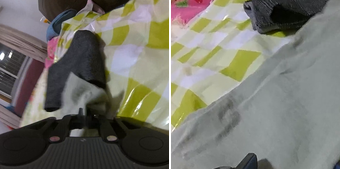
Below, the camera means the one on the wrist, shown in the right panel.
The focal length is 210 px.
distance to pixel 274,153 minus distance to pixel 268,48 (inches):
-6.2
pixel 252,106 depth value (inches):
8.2
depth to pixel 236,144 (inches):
7.1
